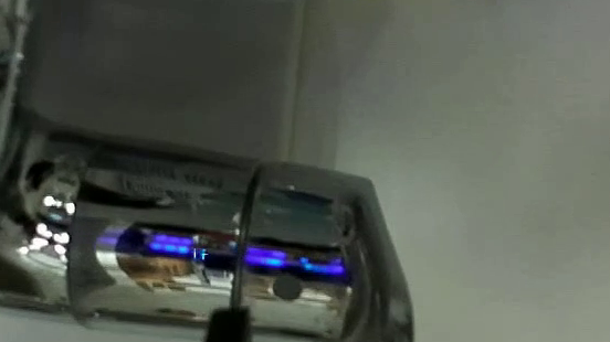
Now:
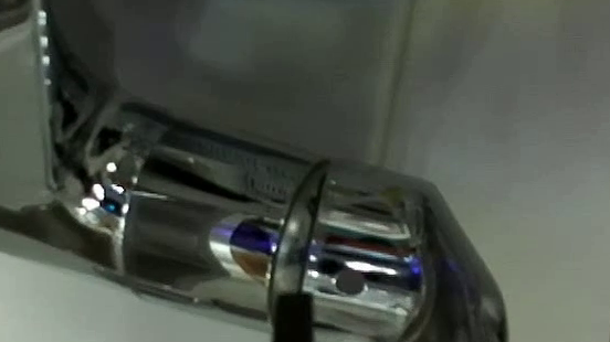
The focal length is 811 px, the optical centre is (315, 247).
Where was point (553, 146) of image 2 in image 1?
[457, 129]
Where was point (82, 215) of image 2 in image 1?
[24, 255]
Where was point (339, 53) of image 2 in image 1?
[242, 56]
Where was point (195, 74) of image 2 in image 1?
[90, 89]
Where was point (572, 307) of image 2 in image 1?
[488, 278]
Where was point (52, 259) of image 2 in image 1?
out of view
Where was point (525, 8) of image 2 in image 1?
out of view
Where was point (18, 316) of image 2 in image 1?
out of view
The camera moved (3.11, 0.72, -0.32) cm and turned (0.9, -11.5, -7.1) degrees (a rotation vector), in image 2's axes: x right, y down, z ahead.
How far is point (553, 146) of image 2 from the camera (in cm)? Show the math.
In image 1: (457, 129)
Lens distortion: small
Without the rotation = (457, 129) rotated by (-0.9, 11.5, 7.1) degrees = (646, 165)
Parallax in x = 646 - 553 = 93 px
Pixels from centre = 646 - 315 = 331 px
Depth = (focal length · move right - pixels from centre · move ahead) / parallax = (811 · 3.11 - 331 · (-0.32)) / 93 = (2522.21 - (-105.92)) / 93 = 2628.13 / 93 = 28.3 cm
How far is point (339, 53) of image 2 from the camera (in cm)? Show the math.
In image 1: (242, 56)
Lens distortion: small
Without the rotation = (242, 56) rotated by (-0.9, 11.5, 7.1) degrees = (428, 71)
Parallax in x = 428 - 339 = 89 px
Pixels from centre = 428 - 315 = 113 px
Depth = (focal length · move right - pixels from centre · move ahead) / parallax = (811 · 3.11 - 113 · (-0.32)) / 89 = (2522.21 - (-36.16)) / 89 = 2558.37 / 89 = 28.7 cm
